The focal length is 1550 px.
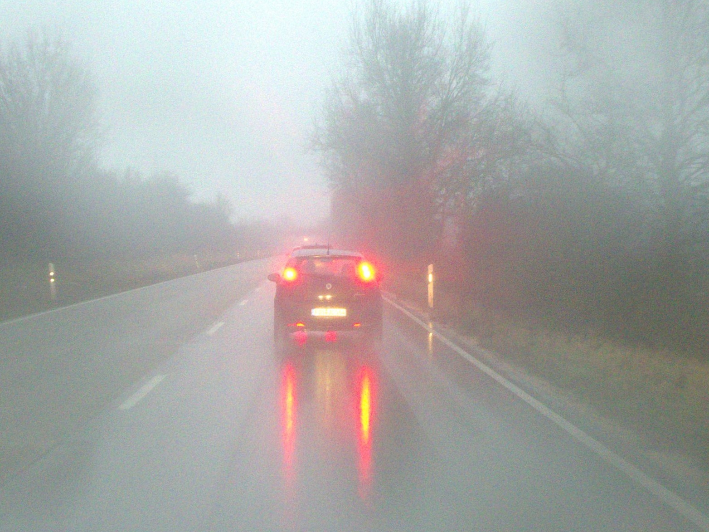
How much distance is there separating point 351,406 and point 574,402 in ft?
24.9

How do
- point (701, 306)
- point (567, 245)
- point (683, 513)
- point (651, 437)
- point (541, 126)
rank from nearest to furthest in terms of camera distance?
point (683, 513)
point (651, 437)
point (701, 306)
point (567, 245)
point (541, 126)

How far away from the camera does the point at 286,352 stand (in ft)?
74.1

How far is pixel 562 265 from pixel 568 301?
1532 mm

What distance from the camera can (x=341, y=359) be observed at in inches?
896

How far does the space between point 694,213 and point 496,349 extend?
9.57m

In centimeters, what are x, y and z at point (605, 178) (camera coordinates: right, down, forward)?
(532, -185, 3303)

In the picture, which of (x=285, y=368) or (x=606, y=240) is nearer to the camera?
(x=285, y=368)

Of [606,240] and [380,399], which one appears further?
[606,240]

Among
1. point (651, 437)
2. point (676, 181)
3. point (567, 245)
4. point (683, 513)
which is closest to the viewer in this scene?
point (683, 513)

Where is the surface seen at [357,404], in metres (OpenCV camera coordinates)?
(0.04, 2.01, 22.65)

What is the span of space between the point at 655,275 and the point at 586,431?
16.2 m

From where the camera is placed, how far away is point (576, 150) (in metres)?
45.8

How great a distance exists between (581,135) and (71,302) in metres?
16.3

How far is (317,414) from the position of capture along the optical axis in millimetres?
22648

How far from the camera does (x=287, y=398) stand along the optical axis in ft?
74.0

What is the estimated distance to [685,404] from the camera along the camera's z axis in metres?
15.1

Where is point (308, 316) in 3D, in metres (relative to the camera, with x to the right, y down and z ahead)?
(-0.68, 0.74, 22.69)

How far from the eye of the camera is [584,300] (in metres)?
32.9

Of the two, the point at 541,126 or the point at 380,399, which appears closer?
the point at 380,399

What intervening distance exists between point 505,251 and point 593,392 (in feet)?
103

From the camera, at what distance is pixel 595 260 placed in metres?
34.8

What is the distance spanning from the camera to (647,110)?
32033 millimetres
